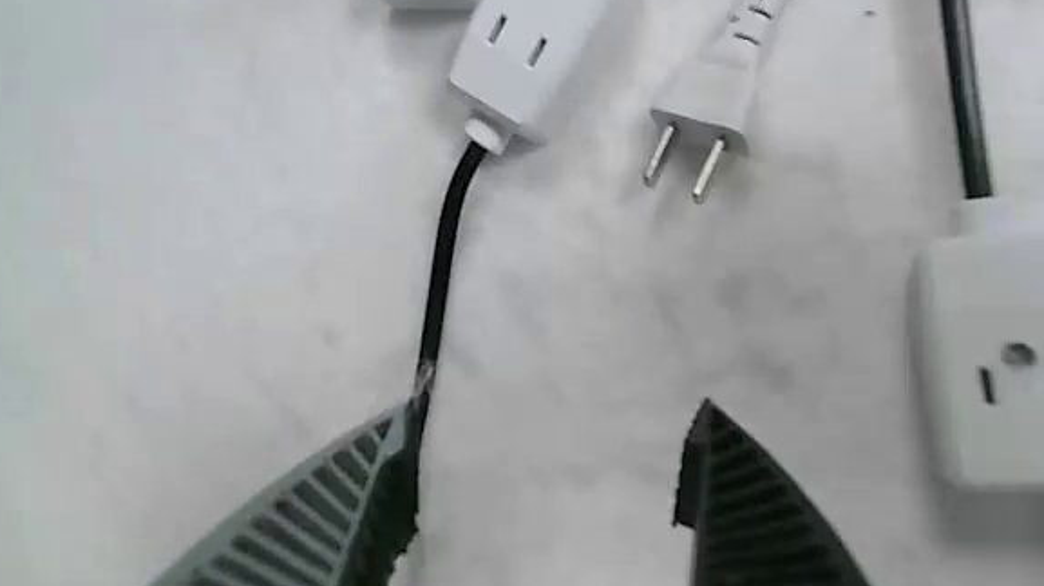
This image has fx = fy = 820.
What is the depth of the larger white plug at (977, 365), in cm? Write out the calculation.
Physical size ≈ 5.8 cm
Edge pixels: (977, 201), (977, 485)
Size in pixels = 485 - 201 = 284 px
Distance from the camera = focal length · physical size / size in pixels = 820 · 5.8 / 284 = 16.7 cm
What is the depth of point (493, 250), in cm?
21.6
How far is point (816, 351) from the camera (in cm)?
18.7
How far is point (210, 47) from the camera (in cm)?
25.2
